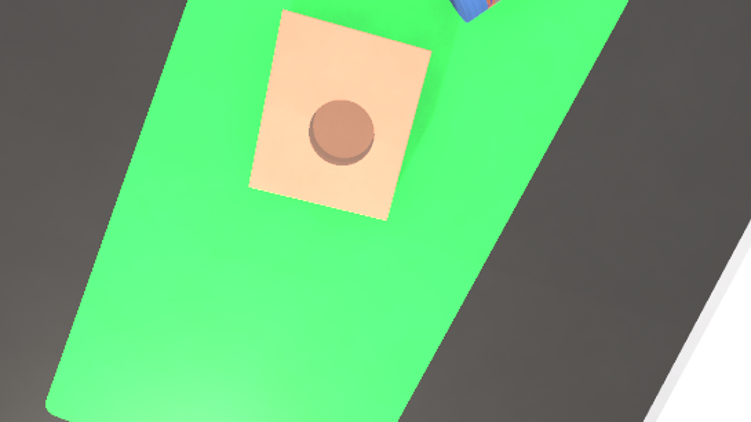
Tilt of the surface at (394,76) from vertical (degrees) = 90
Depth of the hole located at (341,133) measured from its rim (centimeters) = 3.0
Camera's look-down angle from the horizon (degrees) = 75
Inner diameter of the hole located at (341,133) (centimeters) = 4.4
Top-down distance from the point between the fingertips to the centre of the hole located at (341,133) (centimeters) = 3.2
